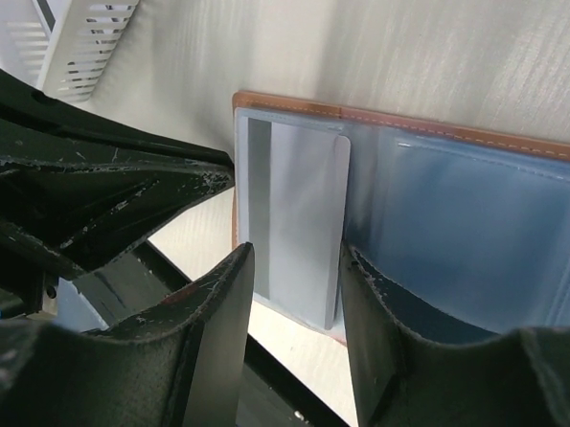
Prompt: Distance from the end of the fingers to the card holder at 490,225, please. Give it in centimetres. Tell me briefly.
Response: The distance from the fingertips to the card holder at 490,225 is 7.0cm.

